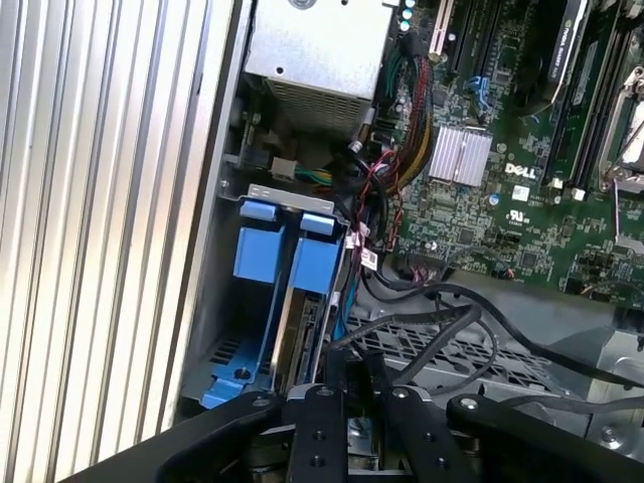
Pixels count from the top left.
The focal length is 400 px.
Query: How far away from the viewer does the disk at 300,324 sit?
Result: 213 millimeters.
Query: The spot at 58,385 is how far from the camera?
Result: 373 millimeters.
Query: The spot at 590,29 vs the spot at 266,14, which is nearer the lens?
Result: The spot at 266,14.
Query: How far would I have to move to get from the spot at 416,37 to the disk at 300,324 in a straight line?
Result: 200 millimeters.
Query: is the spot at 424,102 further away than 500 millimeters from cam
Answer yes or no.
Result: No.
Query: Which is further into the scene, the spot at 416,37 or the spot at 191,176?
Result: The spot at 191,176.
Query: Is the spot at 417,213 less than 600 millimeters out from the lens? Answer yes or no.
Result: Yes.
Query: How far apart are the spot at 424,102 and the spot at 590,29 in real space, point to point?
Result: 170 millimeters.
